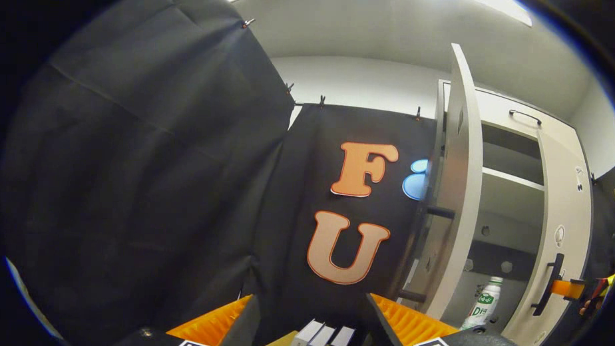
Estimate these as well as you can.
> Length of the straight line joining the point at (362, 154) and the point at (317, 80)?
[a] 48.1 inches [b] 81.6 inches [c] 235.3 inches [d] 138.6 inches
a
> I'm trying to tell which is farther from the camera, the point at (317, 80) or the point at (362, 154).
[a] the point at (317, 80) [b] the point at (362, 154)
a
> Camera distance of the point at (156, 89)?
[a] 6.8 inches [b] 14.9 inches
b
> What is the depth value of the point at (369, 251)?
[a] 29.9 inches [b] 67.8 inches [c] 45.0 inches [d] 102.0 inches
a
> Camera-to-point at (319, 113) range?
[a] 24.4 inches [b] 6.5 inches [c] 12.6 inches [d] 47.3 inches
d
> what depth is the point at (303, 104) at
[a] 293.3 inches [b] 49.7 inches [c] 162.3 inches [d] 89.9 inches
b
> How far do you reckon the point at (156, 89) is from the point at (303, 104)?
[a] 38.4 inches [b] 122.6 inches [c] 68.6 inches [d] 219.0 inches
a
> Distance of the point at (327, 144) from the lens?
[a] 42.3 inches [b] 12.7 inches [c] 23.2 inches
a
